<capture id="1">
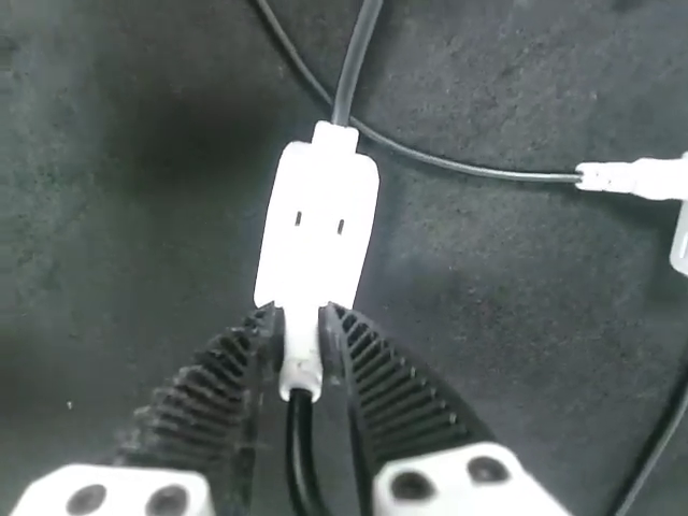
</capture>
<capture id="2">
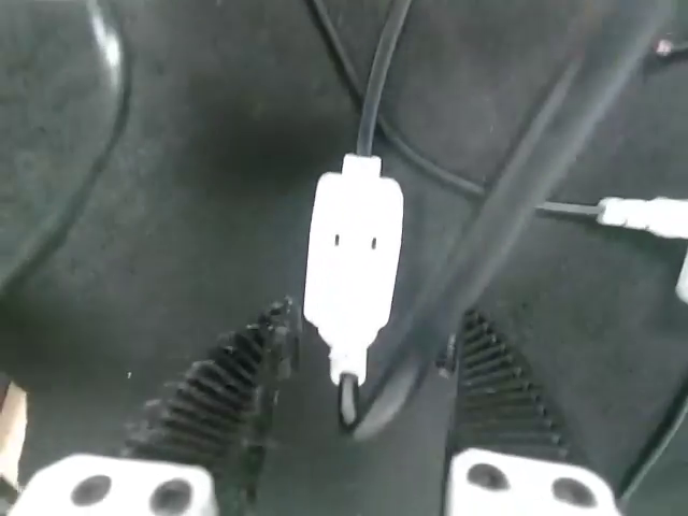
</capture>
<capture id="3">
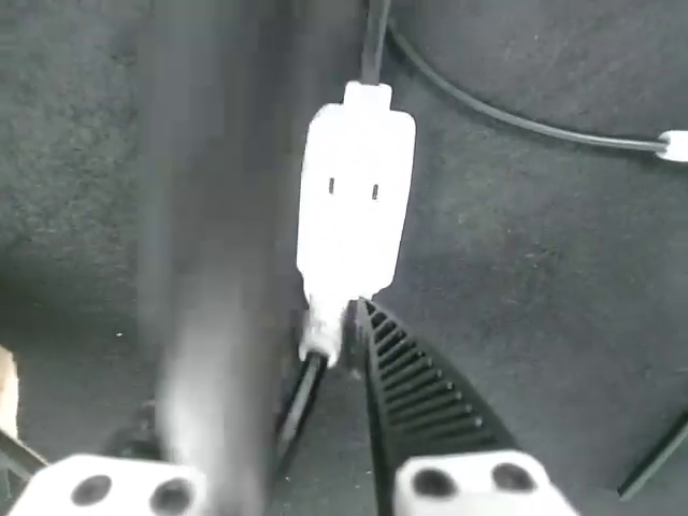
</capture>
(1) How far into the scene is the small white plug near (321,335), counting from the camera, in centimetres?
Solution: 13.7
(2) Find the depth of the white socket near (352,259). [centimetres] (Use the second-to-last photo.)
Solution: 12.9
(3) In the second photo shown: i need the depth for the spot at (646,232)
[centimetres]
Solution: 17.5
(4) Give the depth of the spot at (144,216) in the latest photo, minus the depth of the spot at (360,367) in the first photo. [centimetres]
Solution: 5.0
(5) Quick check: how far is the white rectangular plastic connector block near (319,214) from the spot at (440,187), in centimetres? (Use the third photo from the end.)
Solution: 4.0
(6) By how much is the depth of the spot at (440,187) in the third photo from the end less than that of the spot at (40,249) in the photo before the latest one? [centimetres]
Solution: 3.0
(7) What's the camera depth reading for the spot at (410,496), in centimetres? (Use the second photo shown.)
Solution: 22.0
